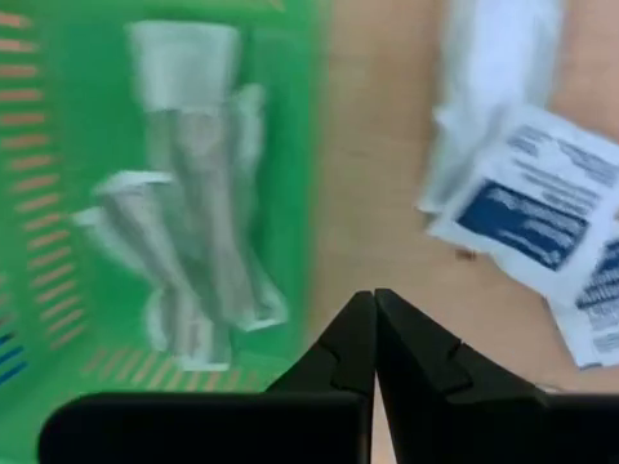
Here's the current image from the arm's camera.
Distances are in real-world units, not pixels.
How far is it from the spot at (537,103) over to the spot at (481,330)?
Approx. 8.1 centimeters
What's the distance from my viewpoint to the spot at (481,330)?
Approx. 14.9 centimeters
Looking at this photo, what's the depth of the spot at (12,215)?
Approx. 15.3 centimeters
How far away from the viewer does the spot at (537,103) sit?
Approx. 11.3 centimeters
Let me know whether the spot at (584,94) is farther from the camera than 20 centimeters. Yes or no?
No
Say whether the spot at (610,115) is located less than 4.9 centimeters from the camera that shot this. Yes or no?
No
